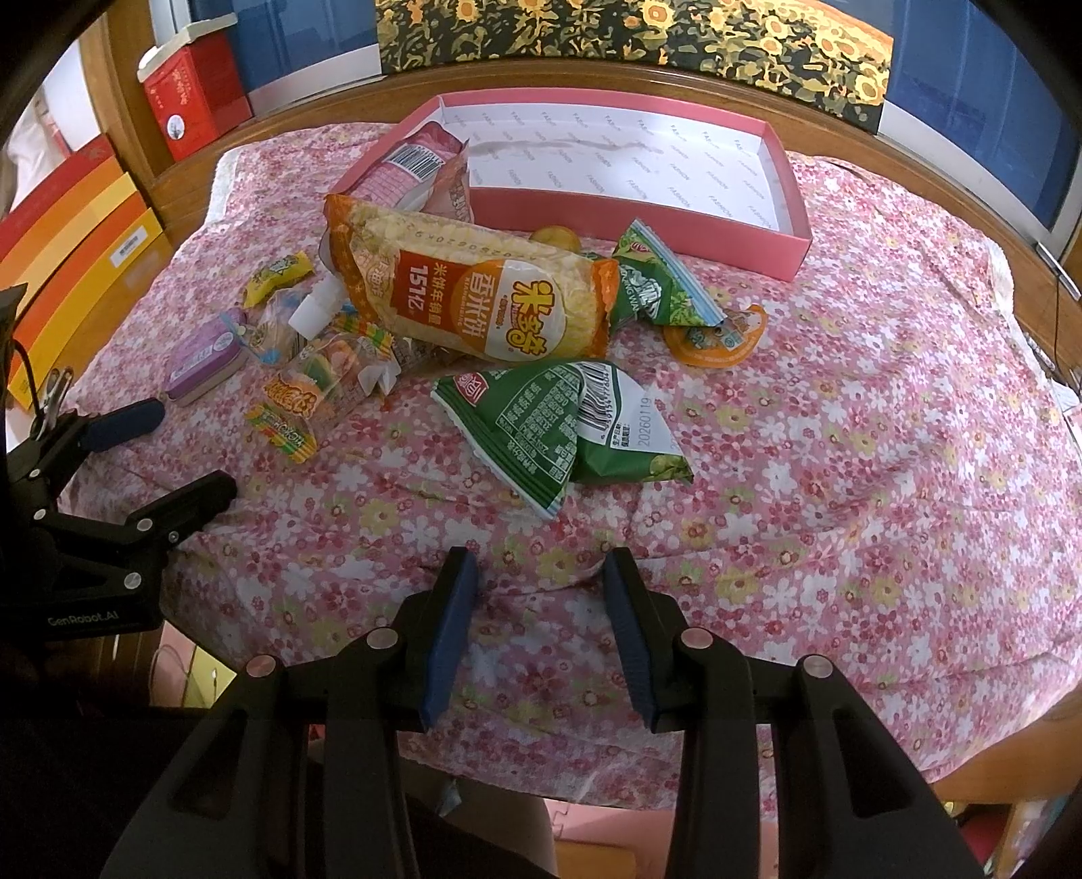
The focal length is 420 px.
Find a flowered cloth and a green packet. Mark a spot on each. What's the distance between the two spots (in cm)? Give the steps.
Flowered cloth: pixel (880, 508), depth ≈ 11.5 cm
Green packet: pixel (546, 425), depth ≈ 10.7 cm
Difference across the image ≈ 12.7 cm
Depth difference = 11.5 − 10.7 = 0.8 cm
Straight-line distance = √(difference across the image² + depth difference²) = √(12.7² + 0.8²) = 12.7 cm
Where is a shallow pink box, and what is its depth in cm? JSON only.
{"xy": [587, 159], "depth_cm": 23.4}
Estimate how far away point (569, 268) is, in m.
0.112
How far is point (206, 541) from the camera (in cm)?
10.9
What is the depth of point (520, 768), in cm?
8.8
